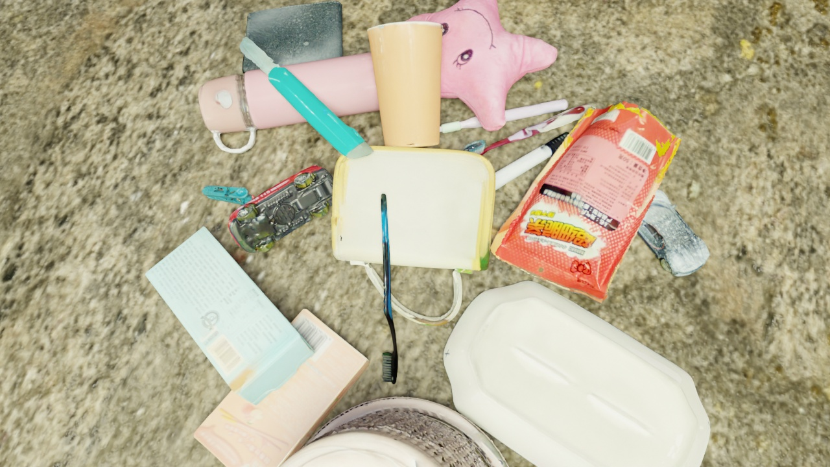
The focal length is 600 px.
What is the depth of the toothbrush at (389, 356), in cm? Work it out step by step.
Opposite edges: (385, 195), (388, 382)
Physical span across the line of sight: about 18.5 cm
Span in the image = sqrt((388 - 385)^2 + (382 - 195)^2) = 187 px
Distance from the camera = focal length * physical span / span in the image = 600 * 18.5 / 187 = 59.4 cm
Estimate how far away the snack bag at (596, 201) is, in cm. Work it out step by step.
Opposite edges: (631, 103), (545, 280)
Physical span across the line of sight: about 20.8 cm
Span in the image = sqrt((631 - 545)^2 + (280 - 103)^2) = 197 px
Distance from the camera = focal length * physical span / span in the image = 600 * 20.8 / 197 = 63.4 cm
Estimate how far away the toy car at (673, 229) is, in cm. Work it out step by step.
Opposite edges: (648, 208), (697, 270)
Physical span across the line of sight: about 8.4 cm
Span in the image = sqrt((697 - 648)^2 + (270 - 208)^2) = 79 px
Distance from the camera = focal length * physical span / span in the image = 600 * 8.4 / 79 = 63.8 cm
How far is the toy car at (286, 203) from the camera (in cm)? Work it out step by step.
Opposite edges: (234, 239), (332, 177)
Physical span across the line of sight: about 12.2 cm
Span in the image = sqrt((332 - 234)^2 + (239 - 177)^2) = 116 px
Distance from the camera = focal length * physical span / span in the image = 600 * 12.2 / 116 = 63.1 cm
